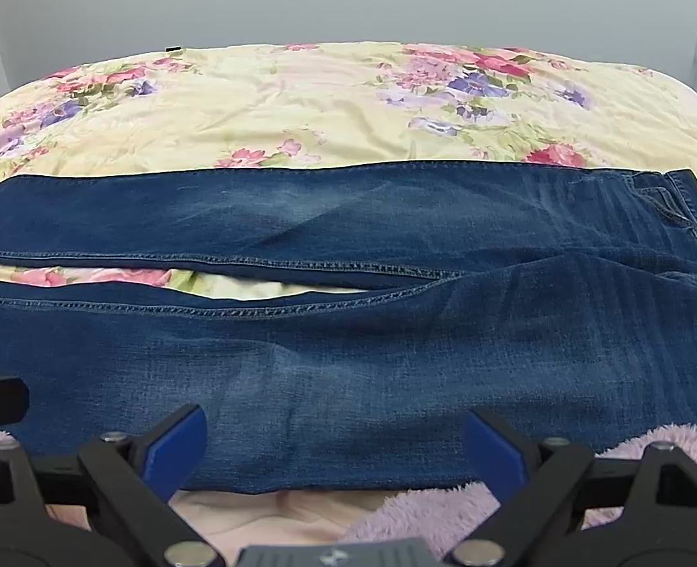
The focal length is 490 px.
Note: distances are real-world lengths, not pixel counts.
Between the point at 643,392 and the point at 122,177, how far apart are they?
63.3 centimetres

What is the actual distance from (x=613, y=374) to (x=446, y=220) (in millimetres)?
238

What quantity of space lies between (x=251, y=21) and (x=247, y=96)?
1.529 m

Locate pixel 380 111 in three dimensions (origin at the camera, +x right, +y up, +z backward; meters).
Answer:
(0.049, 0.258, -0.705)

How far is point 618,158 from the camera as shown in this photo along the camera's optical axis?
598 millimetres

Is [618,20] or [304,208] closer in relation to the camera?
[304,208]

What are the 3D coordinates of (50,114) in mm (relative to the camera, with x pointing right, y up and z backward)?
(-599, 348, -816)

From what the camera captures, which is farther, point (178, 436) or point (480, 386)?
point (480, 386)

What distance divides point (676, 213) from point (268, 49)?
0.898 meters

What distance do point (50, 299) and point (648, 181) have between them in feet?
2.315

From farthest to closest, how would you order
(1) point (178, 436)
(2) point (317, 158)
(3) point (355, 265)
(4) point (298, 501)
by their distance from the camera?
1. (2) point (317, 158)
2. (3) point (355, 265)
3. (4) point (298, 501)
4. (1) point (178, 436)

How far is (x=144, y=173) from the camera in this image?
0.604m

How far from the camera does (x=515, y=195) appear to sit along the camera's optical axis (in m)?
0.530

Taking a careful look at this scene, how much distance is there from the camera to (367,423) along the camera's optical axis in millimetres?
313

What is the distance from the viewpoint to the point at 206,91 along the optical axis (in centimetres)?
81.6

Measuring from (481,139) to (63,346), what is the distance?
1.831ft

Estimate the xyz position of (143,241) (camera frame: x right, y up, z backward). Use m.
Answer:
(-0.218, 0.045, -0.489)

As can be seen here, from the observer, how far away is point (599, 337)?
0.353 m

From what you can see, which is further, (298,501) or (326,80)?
(326,80)

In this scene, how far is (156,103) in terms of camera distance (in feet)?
2.591

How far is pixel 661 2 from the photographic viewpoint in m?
1.547

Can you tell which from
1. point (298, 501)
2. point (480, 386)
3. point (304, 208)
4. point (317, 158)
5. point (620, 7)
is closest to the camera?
point (298, 501)

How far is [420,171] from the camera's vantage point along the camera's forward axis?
574 mm
